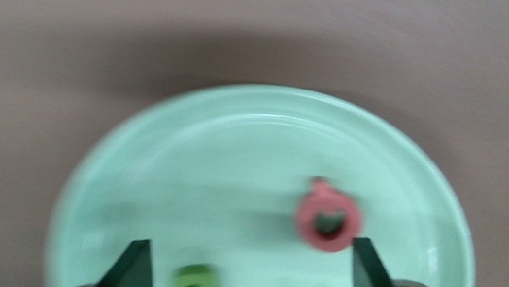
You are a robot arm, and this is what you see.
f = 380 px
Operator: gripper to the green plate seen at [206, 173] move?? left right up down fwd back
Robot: 0.024 meters left, 0.026 meters up, 0.026 meters forward
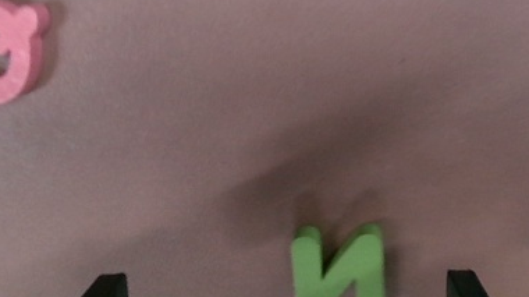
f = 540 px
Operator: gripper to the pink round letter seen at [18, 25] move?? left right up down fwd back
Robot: 0.081 meters left, 0.077 meters up, 0.006 meters forward
